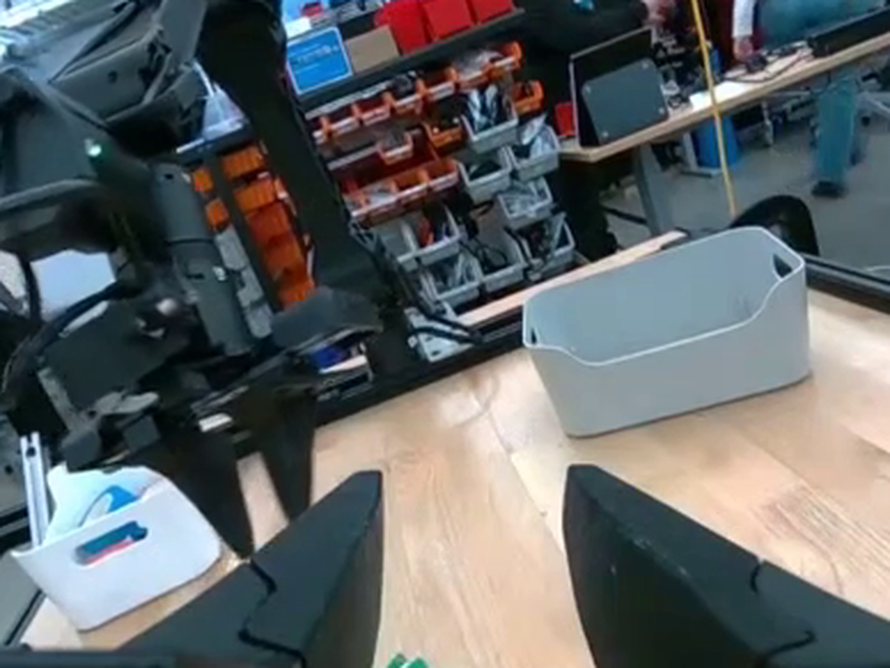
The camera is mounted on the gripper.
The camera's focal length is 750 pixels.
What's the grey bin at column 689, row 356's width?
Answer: It measures about 18.0 centimetres.
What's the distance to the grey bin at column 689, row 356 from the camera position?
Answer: Looks like 50.4 centimetres.
